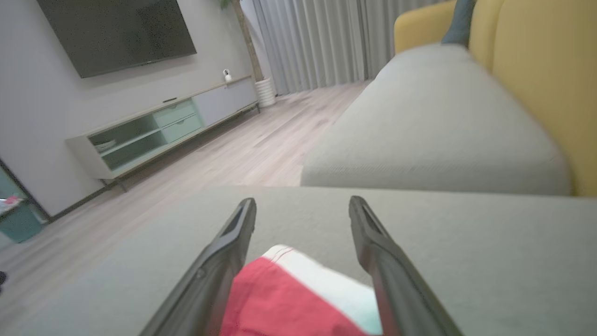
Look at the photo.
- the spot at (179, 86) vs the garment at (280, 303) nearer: The garment at (280, 303).
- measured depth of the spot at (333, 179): 0.57 metres.
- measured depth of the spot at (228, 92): 2.77 metres.
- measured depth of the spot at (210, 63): 2.98 metres.
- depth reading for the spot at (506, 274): 0.19 metres.
